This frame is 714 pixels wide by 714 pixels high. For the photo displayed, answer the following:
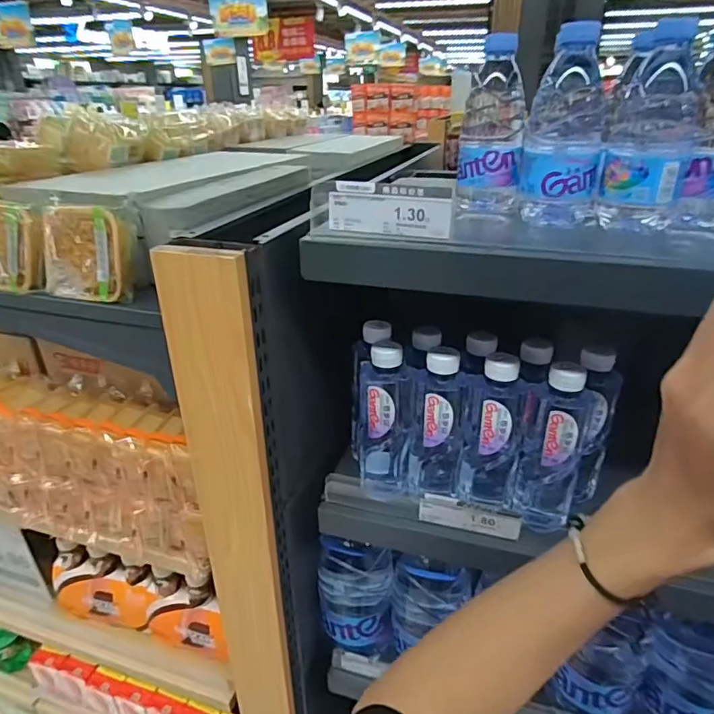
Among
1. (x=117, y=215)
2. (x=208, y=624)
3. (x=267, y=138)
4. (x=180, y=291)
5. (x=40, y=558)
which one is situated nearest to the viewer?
(x=180, y=291)

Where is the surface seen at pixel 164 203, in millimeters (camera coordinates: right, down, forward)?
(-199, -158, 527)

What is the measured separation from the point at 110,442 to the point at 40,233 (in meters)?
0.23

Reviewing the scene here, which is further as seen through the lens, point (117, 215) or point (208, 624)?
point (208, 624)

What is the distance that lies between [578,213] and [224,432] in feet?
1.27

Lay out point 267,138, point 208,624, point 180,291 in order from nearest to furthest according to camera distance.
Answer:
point 180,291, point 208,624, point 267,138

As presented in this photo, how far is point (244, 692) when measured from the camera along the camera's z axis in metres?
0.69

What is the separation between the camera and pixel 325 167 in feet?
2.92

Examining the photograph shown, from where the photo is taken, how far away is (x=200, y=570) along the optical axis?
1.995 feet

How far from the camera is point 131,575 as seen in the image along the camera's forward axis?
788 millimetres

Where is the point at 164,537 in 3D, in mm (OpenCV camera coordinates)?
(-233, 217, 616)

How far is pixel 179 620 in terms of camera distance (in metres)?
0.77

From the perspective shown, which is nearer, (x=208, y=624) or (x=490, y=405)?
(x=490, y=405)

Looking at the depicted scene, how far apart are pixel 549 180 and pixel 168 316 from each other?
1.167ft

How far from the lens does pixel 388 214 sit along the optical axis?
41.7 cm

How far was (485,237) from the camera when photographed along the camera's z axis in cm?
53.7

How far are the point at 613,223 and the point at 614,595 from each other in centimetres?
33.2

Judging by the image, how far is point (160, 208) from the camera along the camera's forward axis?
51.1 centimetres

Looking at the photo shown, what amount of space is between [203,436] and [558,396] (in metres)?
0.35

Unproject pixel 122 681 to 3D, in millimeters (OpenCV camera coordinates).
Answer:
(-415, 575, 905)

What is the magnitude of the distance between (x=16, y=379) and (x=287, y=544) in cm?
43.7

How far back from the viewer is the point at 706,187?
1.461 feet

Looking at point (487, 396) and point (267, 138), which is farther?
point (267, 138)
